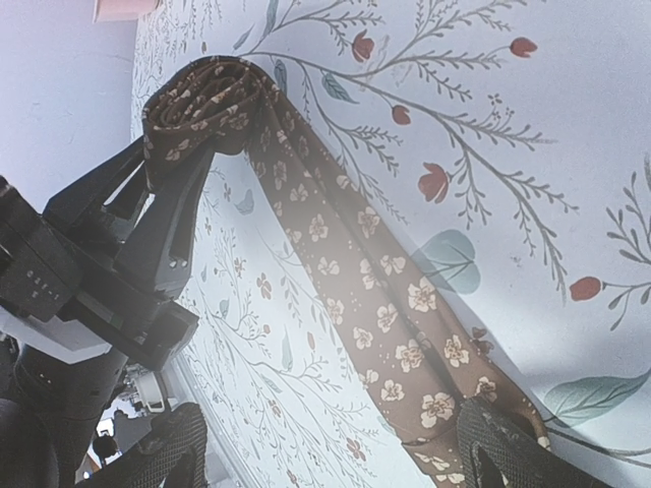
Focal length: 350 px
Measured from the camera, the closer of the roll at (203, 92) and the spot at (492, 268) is the spot at (492, 268).
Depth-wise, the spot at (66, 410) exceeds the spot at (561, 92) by 0.06m.
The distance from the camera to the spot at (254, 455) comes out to 0.30m.
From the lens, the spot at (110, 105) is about 0.58m away.
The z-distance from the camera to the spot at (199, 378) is 0.41m.
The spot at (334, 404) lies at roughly 0.16m from the camera.
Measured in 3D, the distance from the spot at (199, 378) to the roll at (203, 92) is 0.39m.
